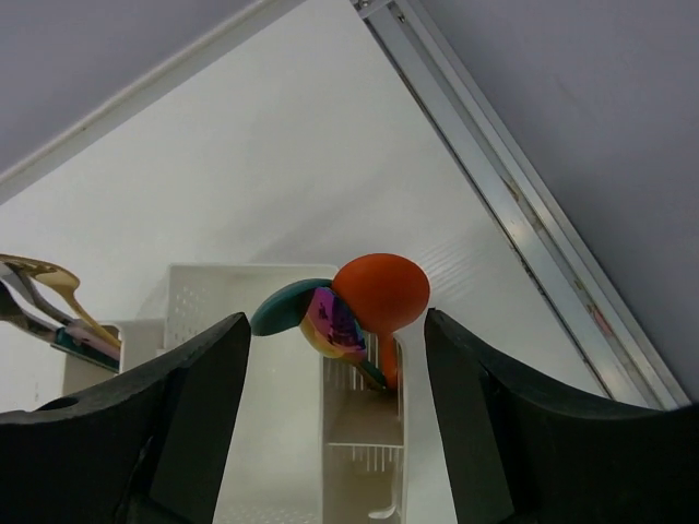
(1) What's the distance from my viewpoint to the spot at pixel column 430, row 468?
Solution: Its depth is about 34.9 centimetres.
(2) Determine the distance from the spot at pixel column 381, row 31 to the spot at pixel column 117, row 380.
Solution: The distance is about 40.9 centimetres.
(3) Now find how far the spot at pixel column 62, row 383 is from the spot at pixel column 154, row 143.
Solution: Best guess: 24.5 centimetres.
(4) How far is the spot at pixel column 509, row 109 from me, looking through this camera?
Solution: 37.5 centimetres or so.
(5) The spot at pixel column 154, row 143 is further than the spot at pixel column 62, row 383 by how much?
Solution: 15.5 centimetres more distance.
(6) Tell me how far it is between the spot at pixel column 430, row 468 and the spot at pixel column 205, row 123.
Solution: Approximately 36.7 centimetres.
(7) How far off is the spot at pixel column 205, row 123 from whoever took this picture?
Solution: It's about 40.8 centimetres away.
